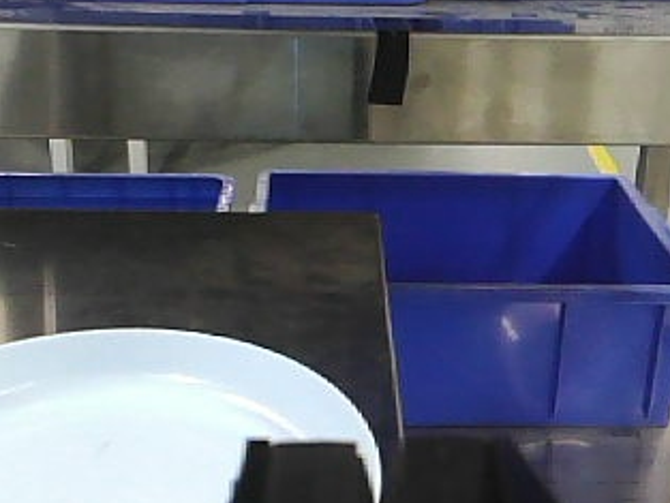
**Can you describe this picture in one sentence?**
A white round plate-like dish sits on a dark metal surface, with blue plastic bins and a metal-fronted table or conveyor behind it and black gripper fingers at the bottom edge.

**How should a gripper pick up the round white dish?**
Grip it gently by the rim and keep it level while lifting.

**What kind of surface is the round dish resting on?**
It rests on a dark, smooth, metallic-looking surface.

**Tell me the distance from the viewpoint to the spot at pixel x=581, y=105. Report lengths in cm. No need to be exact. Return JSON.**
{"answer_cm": 55}

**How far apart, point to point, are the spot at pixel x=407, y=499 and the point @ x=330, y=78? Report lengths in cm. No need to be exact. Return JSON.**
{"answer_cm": 45}

